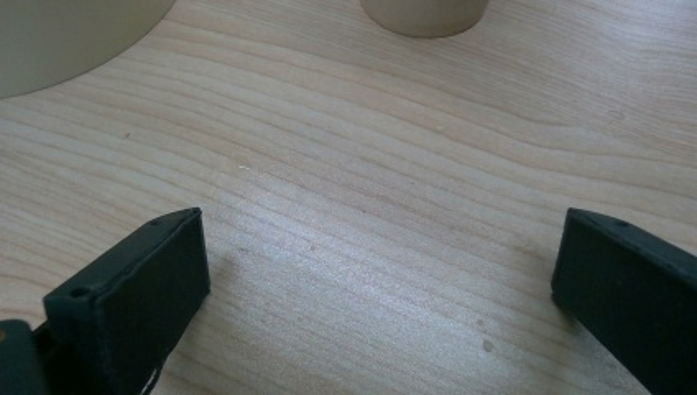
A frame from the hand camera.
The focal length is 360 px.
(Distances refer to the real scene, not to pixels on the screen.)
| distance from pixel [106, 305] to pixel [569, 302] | 9.7 centimetres |
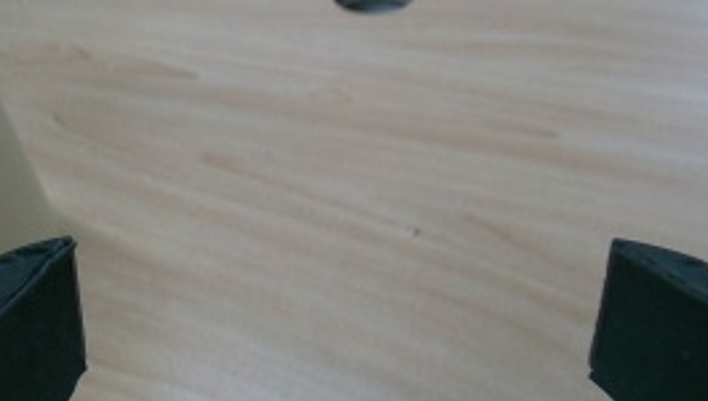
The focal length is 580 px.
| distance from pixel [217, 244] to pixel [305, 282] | 4.0 centimetres |
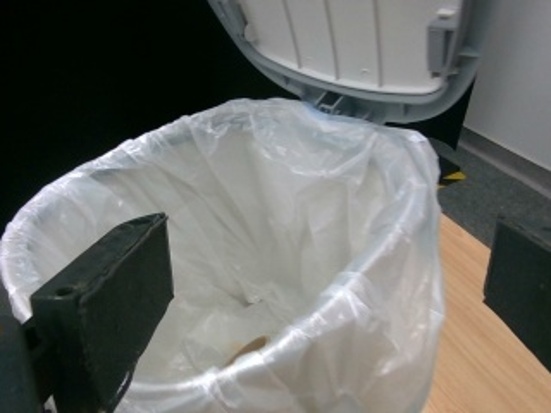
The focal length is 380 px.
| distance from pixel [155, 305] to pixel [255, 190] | 23.4 centimetres |
